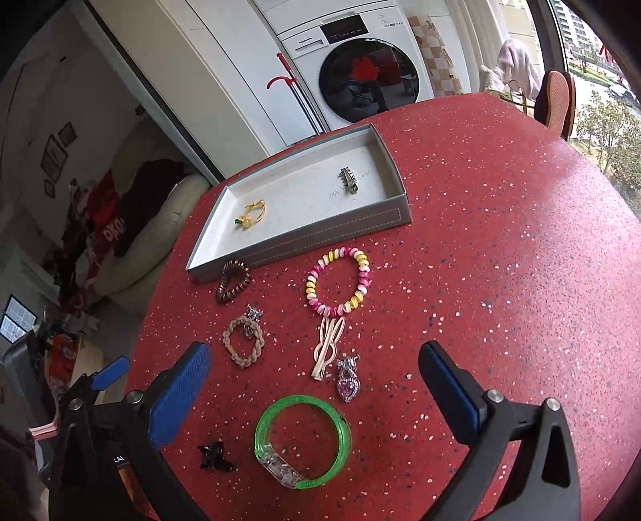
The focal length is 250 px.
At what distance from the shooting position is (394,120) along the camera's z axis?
1.259 ft

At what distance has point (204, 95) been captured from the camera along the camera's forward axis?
0.749 m

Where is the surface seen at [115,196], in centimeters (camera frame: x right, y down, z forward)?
(-158.1, -61.6, 142.5)

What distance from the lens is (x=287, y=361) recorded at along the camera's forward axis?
20.5 cm

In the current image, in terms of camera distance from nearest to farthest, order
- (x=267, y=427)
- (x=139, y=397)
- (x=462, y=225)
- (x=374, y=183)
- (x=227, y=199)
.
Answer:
(x=139, y=397) < (x=267, y=427) < (x=462, y=225) < (x=374, y=183) < (x=227, y=199)

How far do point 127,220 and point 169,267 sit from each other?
3.324 feet

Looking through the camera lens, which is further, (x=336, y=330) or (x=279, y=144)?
(x=279, y=144)

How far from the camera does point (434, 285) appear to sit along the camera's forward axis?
7.24 inches

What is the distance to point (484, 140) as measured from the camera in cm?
25.1

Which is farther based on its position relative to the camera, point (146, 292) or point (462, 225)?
point (146, 292)

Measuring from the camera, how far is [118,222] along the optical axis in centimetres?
149.8

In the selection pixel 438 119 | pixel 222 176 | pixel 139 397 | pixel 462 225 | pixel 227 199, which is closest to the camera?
pixel 139 397

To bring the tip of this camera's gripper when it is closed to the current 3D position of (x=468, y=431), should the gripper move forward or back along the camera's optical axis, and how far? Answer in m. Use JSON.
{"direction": "back", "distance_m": 0.072}

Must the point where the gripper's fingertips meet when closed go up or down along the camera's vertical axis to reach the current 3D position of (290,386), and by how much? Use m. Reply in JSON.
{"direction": "down", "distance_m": 0.057}

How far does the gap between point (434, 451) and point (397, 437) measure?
0.094ft

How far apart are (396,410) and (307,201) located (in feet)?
0.895

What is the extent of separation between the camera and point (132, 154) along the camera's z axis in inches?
45.60

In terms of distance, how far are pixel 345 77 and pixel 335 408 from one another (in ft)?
4.204

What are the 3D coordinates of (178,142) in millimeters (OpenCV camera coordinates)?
(-650, -628, 932)

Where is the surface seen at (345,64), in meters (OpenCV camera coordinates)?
(0.151, -0.983, 0.840)

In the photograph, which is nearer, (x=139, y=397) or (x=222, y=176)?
(x=139, y=397)

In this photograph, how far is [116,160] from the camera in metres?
1.189

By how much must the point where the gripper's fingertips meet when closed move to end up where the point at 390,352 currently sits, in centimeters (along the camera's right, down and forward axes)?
(5.5, 2.2, 4.2)

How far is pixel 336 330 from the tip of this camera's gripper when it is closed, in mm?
75

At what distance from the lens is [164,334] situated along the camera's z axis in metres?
0.320

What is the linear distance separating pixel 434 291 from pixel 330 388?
11.2cm

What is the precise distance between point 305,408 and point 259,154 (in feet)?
3.534
